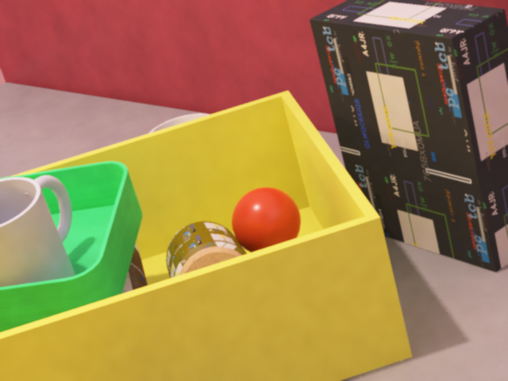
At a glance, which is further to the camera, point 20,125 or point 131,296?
point 20,125

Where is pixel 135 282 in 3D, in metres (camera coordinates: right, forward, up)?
(-0.097, 1.000, -0.075)

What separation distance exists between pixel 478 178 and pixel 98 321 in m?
0.319

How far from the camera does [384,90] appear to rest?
0.998 meters

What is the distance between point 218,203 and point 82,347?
0.327 m

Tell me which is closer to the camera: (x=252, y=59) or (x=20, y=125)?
(x=252, y=59)

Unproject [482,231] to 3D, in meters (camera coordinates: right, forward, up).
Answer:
(0.183, 0.982, -0.033)

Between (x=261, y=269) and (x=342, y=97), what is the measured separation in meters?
0.241

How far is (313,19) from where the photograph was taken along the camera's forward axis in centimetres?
103.0

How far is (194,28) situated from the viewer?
143.0cm

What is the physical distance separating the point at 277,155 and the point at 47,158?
1.413ft

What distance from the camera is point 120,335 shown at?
859 millimetres

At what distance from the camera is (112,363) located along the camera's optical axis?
866mm

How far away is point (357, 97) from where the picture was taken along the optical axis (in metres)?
1.031

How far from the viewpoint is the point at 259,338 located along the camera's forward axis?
2.893 feet

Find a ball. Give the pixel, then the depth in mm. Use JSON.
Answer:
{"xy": [265, 219], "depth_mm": 972}

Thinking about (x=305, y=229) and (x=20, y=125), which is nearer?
(x=305, y=229)

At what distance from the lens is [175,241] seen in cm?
102.9
